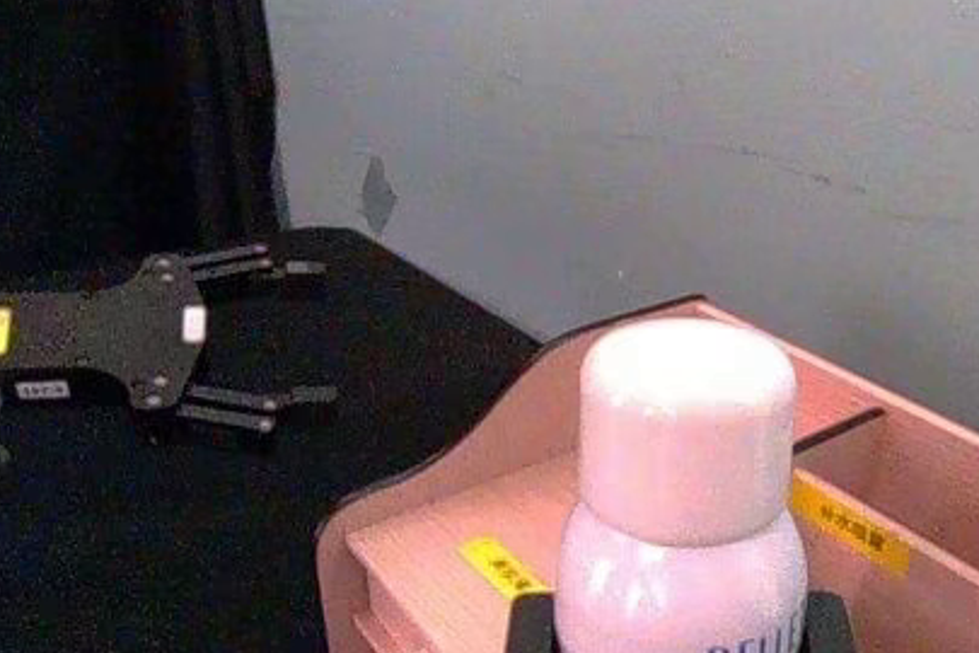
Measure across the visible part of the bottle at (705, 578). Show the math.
True span ≈ 3.7 cm
Opposite edges: (559, 578), (806, 578)
Span in pixels = 806 - 559 = 247 px
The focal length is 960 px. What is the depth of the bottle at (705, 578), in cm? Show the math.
Depth = focal length * true span / span in pixels = 960 * 3.7 / 247 = 14.4 cm
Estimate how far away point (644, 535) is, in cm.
13.5
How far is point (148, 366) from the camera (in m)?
0.374
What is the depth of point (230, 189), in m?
0.987
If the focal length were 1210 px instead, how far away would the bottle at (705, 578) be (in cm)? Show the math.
Depth = focal length * true span / span in pixels = 1210 * 3.7 / 247 = 18.1 cm
